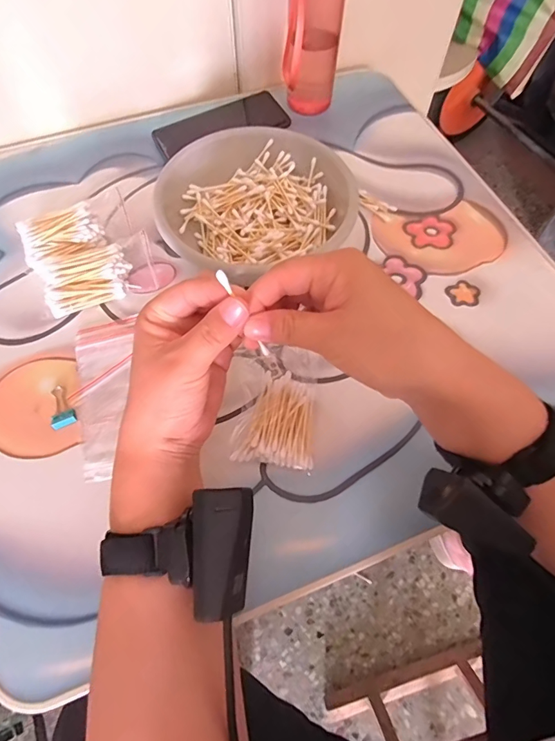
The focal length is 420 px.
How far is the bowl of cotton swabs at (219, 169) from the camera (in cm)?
43.1
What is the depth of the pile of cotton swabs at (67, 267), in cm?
41.9
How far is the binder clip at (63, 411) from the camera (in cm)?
35.9
